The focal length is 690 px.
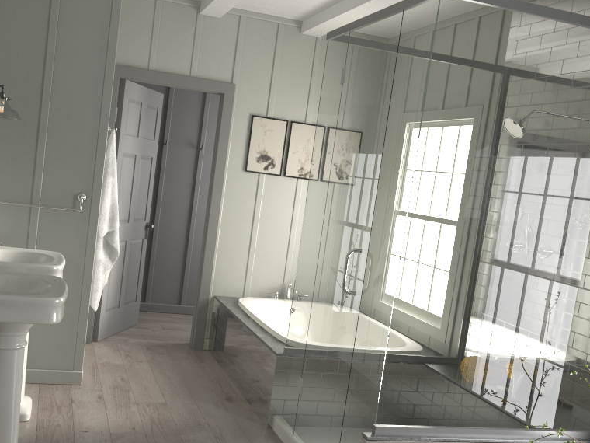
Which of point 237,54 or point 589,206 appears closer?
point 589,206

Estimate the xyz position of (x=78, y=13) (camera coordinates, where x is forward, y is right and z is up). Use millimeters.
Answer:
(4135, -1316, 1266)

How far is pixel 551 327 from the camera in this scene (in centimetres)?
323

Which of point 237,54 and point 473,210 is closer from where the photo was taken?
point 473,210

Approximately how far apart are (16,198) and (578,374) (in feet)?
10.7

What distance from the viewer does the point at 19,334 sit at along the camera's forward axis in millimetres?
2864

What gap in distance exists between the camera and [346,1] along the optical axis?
4830 millimetres

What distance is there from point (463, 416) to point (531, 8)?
179 centimetres

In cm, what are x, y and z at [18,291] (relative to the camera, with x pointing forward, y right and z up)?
(307, -128, -32)

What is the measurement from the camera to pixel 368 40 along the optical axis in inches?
137

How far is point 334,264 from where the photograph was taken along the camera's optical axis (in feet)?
11.7

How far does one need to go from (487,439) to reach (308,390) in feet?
3.22

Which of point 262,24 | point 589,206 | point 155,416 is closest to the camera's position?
point 589,206

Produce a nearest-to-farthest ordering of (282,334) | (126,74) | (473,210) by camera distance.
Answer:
1. (473,210)
2. (282,334)
3. (126,74)

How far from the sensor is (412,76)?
119 inches

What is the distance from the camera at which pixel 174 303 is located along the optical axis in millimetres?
6885

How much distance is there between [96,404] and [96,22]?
233cm

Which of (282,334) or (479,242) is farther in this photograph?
(282,334)

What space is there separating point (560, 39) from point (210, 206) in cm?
314

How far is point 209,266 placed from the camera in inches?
220

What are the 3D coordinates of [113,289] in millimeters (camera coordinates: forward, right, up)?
(5590, -1505, -563)

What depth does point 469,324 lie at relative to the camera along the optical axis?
3.08 metres

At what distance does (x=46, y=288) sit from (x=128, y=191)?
265cm
